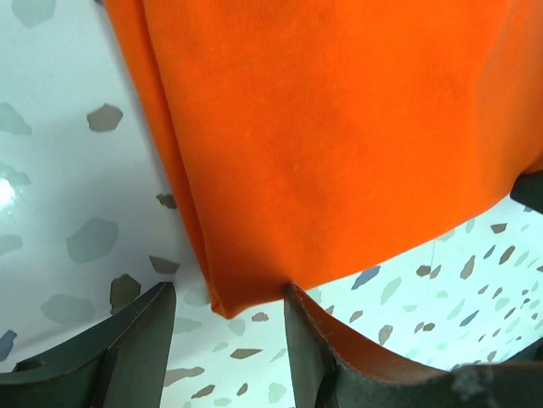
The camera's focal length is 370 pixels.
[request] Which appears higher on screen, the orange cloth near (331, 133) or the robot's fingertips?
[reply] The orange cloth near (331, 133)
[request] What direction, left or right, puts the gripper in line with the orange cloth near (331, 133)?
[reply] Right
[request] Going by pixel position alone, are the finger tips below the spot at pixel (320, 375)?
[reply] No
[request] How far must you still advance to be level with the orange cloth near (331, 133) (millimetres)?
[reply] 32 mm
